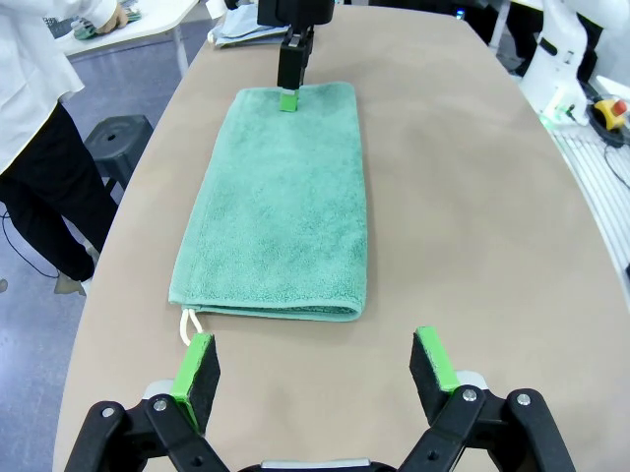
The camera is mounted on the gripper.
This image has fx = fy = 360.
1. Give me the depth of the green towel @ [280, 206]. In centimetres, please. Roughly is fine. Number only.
37
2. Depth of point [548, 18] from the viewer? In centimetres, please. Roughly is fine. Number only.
54
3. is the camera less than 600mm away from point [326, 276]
yes
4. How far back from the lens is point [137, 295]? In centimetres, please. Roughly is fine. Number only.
31
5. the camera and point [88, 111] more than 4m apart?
no
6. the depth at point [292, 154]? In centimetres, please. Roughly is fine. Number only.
41
